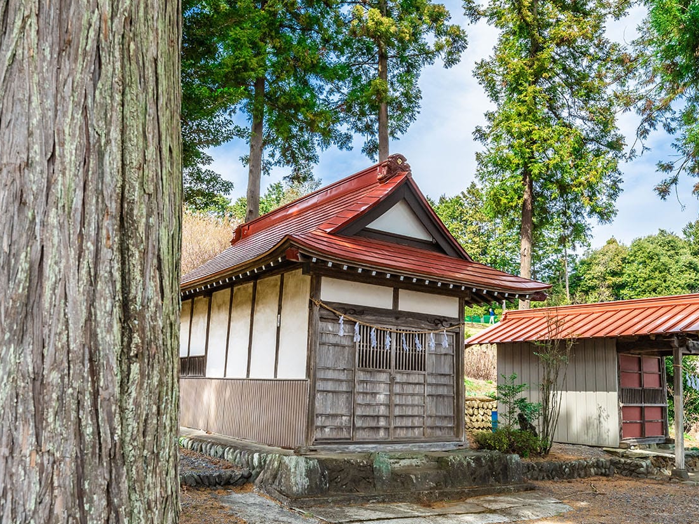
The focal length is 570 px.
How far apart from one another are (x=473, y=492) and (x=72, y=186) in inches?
309

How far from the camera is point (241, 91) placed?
9350 millimetres

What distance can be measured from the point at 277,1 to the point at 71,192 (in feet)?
51.2

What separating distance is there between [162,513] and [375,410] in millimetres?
6991

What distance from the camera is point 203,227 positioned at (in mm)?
22427

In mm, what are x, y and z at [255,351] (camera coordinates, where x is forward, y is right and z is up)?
(9230, -1514, -1459)

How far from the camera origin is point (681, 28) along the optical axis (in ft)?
29.2

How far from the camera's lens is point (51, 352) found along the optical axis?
4.45ft

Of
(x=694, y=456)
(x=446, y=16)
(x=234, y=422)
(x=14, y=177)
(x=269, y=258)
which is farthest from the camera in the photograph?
(x=446, y=16)

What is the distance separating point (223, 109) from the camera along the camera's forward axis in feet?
32.2

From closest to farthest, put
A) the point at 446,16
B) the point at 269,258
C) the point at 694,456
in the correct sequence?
1. the point at 269,258
2. the point at 694,456
3. the point at 446,16

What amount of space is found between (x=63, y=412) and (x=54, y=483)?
0.52ft

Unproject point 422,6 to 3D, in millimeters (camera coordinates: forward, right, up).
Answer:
(17286, 2149, 7519)

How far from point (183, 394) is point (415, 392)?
533 centimetres

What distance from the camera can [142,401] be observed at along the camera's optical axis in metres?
1.46

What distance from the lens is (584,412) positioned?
11.7 metres

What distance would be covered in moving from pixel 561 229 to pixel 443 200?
1342 cm

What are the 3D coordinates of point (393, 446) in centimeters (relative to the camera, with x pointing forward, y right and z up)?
(827, 65, -271)

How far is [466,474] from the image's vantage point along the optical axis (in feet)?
26.8

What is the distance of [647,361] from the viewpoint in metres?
12.2

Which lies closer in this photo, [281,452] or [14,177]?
[14,177]

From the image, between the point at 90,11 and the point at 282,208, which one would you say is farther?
the point at 282,208

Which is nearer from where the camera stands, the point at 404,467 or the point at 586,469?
the point at 404,467
